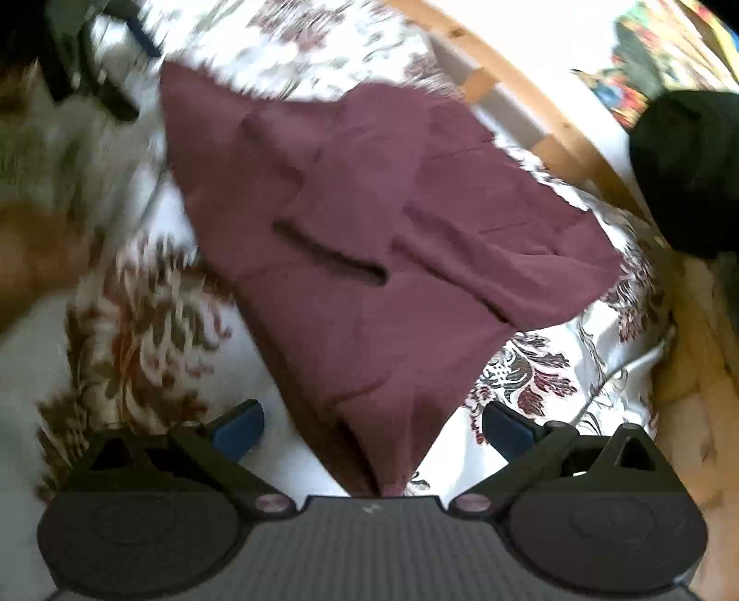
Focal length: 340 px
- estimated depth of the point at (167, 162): 6.8 in.
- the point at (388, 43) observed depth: 19.6 in.
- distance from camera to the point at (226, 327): 6.0 in.
